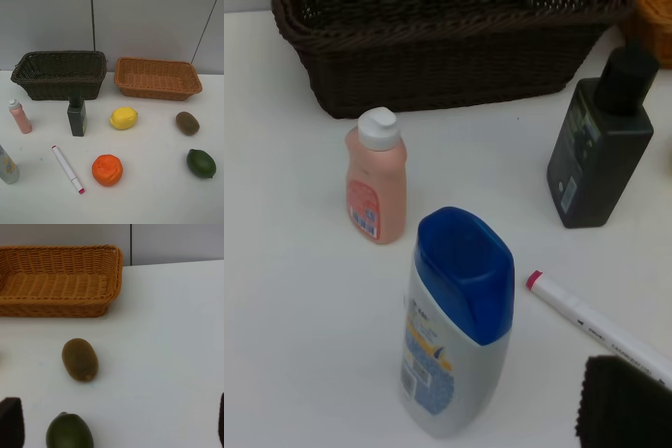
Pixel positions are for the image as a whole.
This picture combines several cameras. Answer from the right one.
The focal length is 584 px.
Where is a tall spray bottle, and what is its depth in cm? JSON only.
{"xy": [455, 319], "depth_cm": 26.2}
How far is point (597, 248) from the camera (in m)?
0.46
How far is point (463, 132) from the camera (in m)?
0.53
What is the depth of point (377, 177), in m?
0.40
